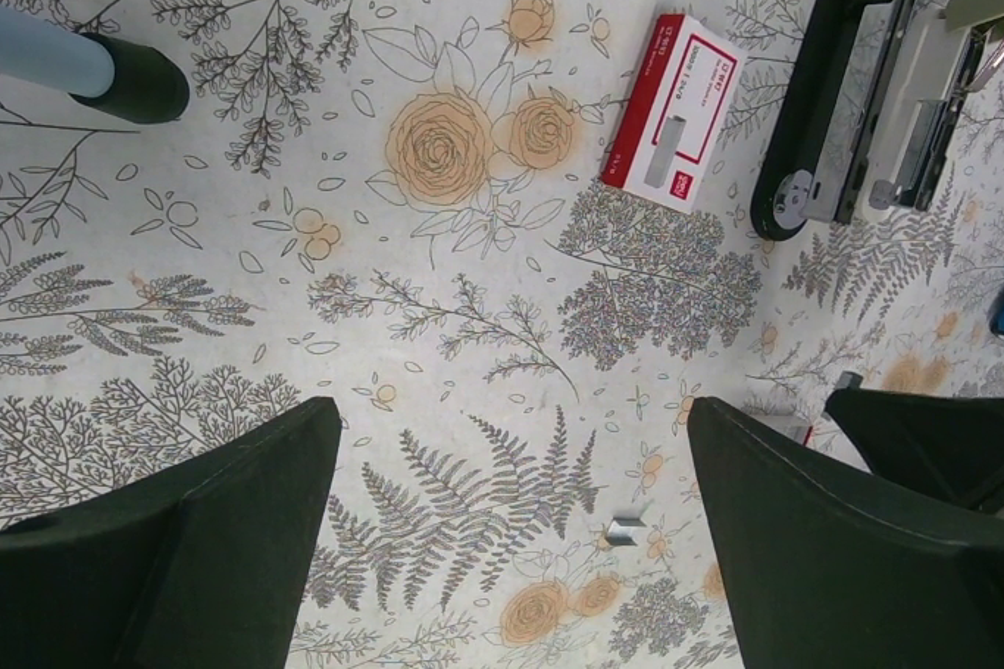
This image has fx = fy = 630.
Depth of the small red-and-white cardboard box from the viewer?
Approximately 24.1 cm
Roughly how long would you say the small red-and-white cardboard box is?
Approximately 6.6 cm
